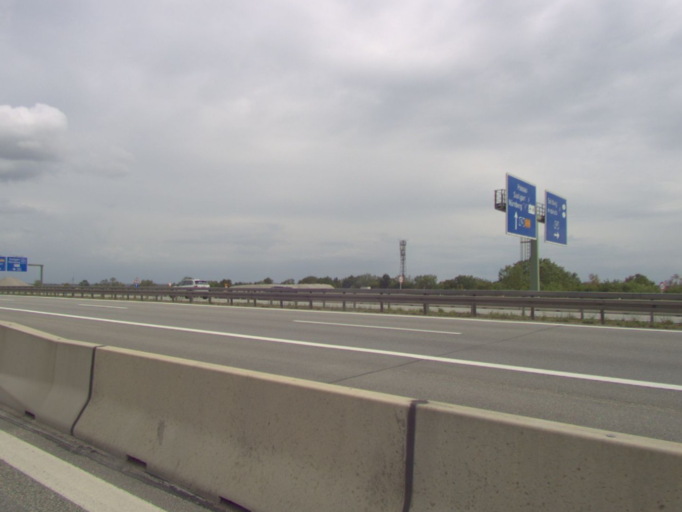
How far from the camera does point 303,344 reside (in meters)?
10.9

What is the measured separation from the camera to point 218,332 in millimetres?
13452

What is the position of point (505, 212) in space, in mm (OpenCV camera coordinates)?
(11456, -2941, 36645)

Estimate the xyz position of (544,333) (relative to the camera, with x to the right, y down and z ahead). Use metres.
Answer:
(5.01, 1.88, 12.93)

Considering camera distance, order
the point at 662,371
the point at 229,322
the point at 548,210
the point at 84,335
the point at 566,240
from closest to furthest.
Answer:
the point at 662,371 < the point at 84,335 < the point at 229,322 < the point at 548,210 < the point at 566,240

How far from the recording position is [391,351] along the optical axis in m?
10.0

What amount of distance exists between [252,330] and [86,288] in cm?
3119

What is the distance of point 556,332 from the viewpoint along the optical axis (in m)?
12.9

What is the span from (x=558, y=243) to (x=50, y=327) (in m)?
41.3

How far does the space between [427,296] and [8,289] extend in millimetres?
51228

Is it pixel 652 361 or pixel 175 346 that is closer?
pixel 652 361

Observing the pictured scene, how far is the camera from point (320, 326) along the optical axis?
594 inches

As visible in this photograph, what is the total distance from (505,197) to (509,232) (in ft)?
8.14

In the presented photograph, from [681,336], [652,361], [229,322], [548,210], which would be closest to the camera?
[652,361]

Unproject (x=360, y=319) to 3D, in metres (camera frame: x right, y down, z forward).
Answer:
(0.64, 2.15, 17.71)

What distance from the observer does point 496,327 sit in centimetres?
1462

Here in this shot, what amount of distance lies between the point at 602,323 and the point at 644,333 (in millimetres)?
3099

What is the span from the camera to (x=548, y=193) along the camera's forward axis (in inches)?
1726

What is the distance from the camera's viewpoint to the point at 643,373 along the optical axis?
7.64 m

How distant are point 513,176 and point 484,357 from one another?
3130cm

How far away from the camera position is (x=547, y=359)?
29.6 ft

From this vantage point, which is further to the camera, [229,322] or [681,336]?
[229,322]

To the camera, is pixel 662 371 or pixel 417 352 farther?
pixel 417 352
